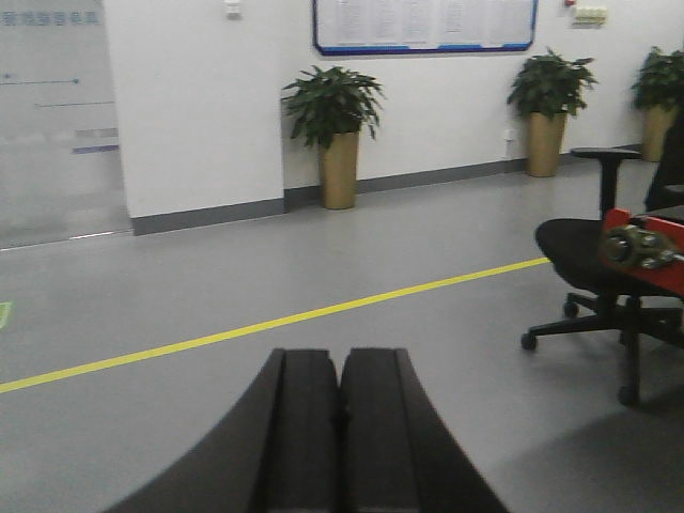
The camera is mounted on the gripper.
Is the point at column 605, row 252 nearer the camera than the point at column 415, row 155 is? Return a boolean.
True

depth from camera for the point at column 122, row 185
I need it in meters. No need to be exact.
Looks like 3.4 m.

Calculate the distance from the point at column 42, row 236 to the point at column 415, row 155. I need it in meters. No need to be exact.
It's about 2.5 m.

The point at column 42, row 236 and the point at column 577, row 236: which of them is farther from the lens?
The point at column 42, row 236 is more distant.

